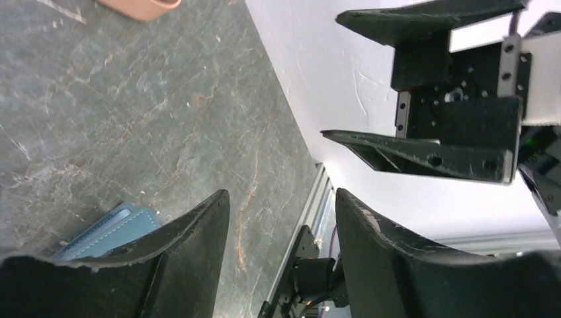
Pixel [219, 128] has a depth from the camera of 38.2cm.
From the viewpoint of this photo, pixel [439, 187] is 63.7cm away.
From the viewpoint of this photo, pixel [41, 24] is 21.8cm away.
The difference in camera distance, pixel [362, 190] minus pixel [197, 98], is 35.1cm.
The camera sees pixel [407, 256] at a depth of 6.4cm.
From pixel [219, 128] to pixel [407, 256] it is 34.4cm.
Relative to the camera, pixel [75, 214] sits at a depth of 21.0cm.
